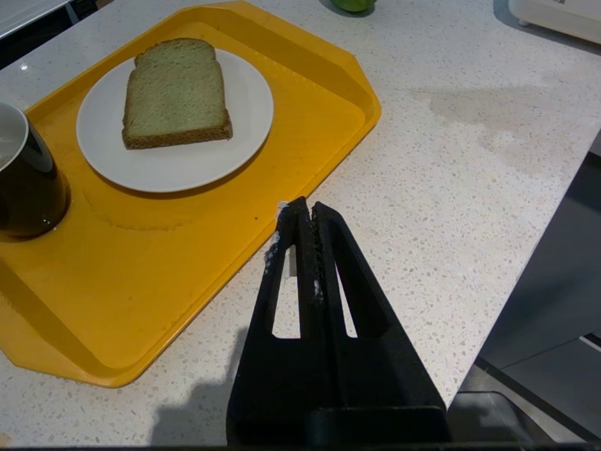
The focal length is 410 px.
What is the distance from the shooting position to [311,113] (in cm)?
45.1

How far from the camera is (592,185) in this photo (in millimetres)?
539

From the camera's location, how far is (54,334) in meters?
0.301

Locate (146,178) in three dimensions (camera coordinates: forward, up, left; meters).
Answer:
(0.380, 0.044, 0.147)

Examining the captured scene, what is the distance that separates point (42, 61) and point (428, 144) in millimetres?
464

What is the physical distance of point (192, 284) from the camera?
13.48 inches

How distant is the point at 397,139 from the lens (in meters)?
0.439

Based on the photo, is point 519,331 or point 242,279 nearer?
point 242,279

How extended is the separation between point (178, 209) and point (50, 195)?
109mm

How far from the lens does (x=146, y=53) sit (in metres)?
0.443

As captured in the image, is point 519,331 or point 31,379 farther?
point 519,331

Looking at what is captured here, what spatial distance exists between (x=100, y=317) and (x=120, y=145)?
6.87 inches

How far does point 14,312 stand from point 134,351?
0.095m

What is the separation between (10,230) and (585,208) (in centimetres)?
67.5

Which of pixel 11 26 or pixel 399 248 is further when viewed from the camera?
pixel 11 26

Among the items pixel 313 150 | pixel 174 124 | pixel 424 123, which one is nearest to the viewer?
pixel 174 124

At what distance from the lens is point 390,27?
0.536 metres

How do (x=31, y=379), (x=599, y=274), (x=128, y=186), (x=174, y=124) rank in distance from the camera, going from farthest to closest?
1. (x=599, y=274)
2. (x=174, y=124)
3. (x=128, y=186)
4. (x=31, y=379)

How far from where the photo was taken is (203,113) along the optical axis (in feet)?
1.336

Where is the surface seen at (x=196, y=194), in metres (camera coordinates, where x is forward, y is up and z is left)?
(0.388, 0.030, 0.101)

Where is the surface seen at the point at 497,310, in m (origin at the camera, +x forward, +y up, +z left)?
(0.349, -0.071, -0.162)

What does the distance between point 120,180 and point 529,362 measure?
957 millimetres

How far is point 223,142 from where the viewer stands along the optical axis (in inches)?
16.20
